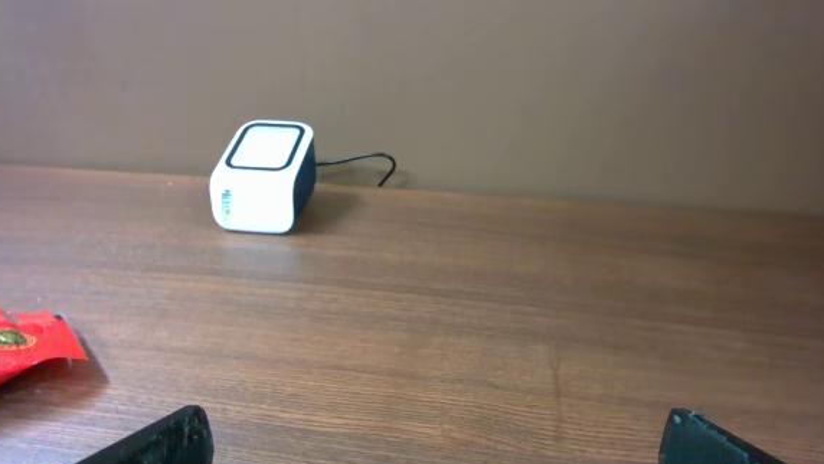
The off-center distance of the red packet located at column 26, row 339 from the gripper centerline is 272 mm left.
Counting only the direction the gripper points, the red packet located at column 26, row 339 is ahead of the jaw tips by 182 mm.
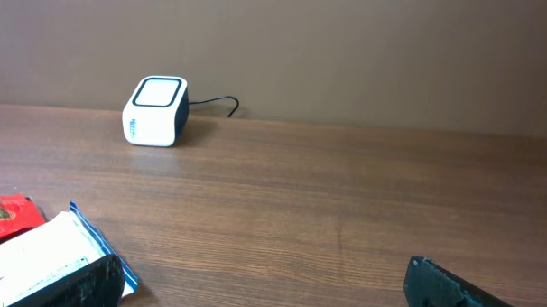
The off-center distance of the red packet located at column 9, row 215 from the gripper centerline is 269 mm left.
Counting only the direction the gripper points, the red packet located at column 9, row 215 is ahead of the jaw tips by 180 mm.
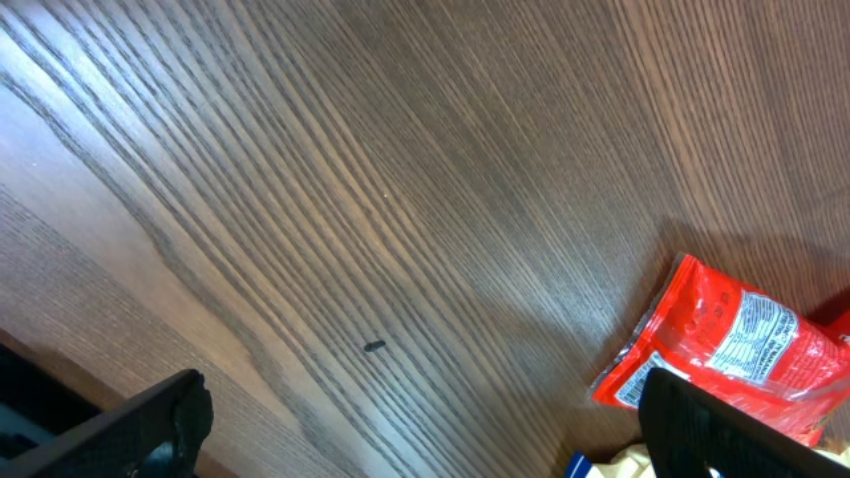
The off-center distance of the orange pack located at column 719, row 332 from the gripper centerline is 164 mm right.
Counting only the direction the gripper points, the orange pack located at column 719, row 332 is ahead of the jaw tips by 121 mm.
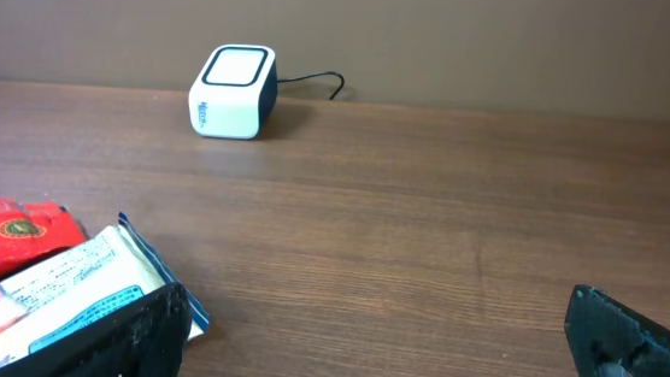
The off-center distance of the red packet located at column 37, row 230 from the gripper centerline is 269 mm left.
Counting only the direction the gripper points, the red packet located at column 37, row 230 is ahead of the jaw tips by 180 mm.
